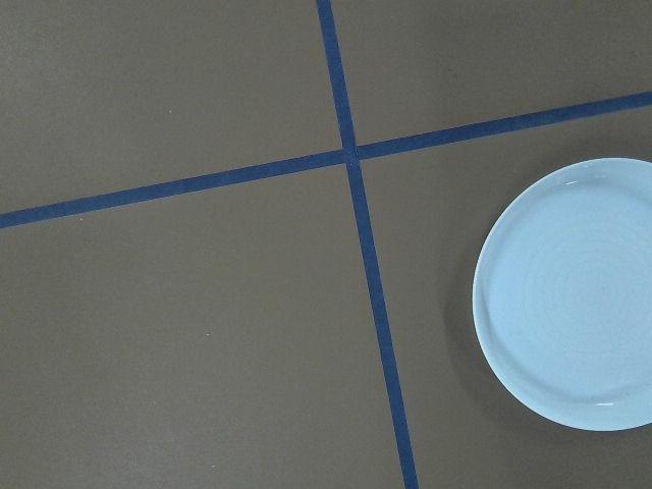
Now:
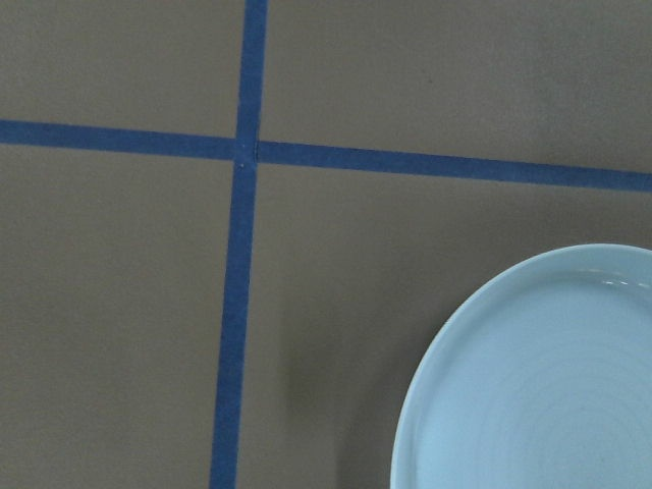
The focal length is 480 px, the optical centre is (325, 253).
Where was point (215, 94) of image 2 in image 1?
[324, 125]
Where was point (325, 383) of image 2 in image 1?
[427, 276]
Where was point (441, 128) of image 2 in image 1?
[467, 106]
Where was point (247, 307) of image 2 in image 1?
[374, 245]
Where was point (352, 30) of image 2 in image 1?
[397, 56]
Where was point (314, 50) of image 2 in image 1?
[376, 78]
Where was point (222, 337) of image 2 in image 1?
[365, 264]
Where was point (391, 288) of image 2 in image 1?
[455, 215]
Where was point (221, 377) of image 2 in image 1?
[370, 285]
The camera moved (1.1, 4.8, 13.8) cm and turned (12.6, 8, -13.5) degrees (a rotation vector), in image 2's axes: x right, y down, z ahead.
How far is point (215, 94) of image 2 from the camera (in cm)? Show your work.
Same point in image 1: (324, 125)
Lens distortion: small
Corrected for the turn = (324, 125) rotated by (-12.6, -8, 13.5) degrees = (275, 228)
Disparity in y = 228 - 94 = 134 px
Pixels from centre = 228 - 253 = -25 px
Depth = (focal length * move down - pixels from centre * move ahead) / disparity = (480 * 4.8 - (-25) * 13.8) / 134 = (2304 - (-345)) / 134 = 2649 / 134 = 19.8 cm
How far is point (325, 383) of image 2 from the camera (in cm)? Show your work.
Same point in image 1: (427, 276)
Lens distortion: small
Corrected for the turn = (427, 276) rotated by (-12.6, -8, 13.5) degrees = (341, 399)
Disparity in x = 341 - 325 = 16 px
Pixels from centre = 341 - 325 = 16 px
Depth = (focal length * move right - pixels from centre * move ahead) / disparity = (480 * 1.1 - 16 * 13.8) / 16 = (528 - 220.8) / 16 = 307.2 / 16 = 19.2 cm
